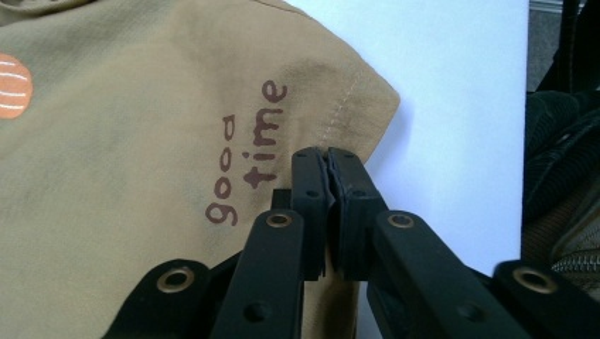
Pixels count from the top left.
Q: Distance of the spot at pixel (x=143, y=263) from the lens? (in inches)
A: 4.4 inches
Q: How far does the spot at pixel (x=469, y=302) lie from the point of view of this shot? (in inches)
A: 2.0 inches
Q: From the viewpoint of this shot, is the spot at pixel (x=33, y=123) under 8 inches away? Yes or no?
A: yes
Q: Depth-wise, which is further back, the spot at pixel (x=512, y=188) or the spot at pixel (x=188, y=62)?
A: the spot at pixel (x=188, y=62)
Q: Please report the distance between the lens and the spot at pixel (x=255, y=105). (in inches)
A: 4.8 inches
